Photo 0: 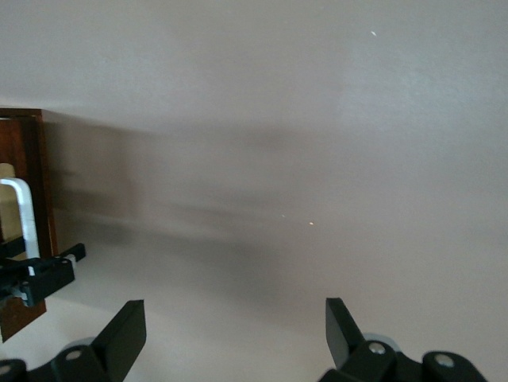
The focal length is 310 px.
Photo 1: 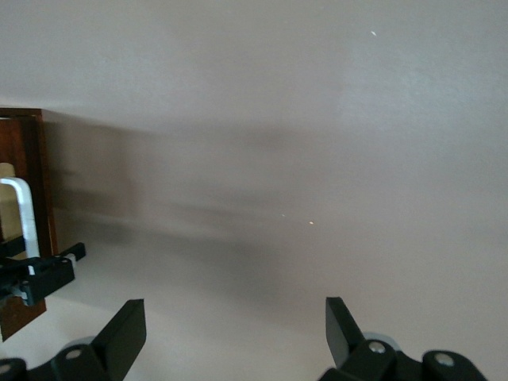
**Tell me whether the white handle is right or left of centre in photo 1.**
left

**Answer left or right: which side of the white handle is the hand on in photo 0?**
right

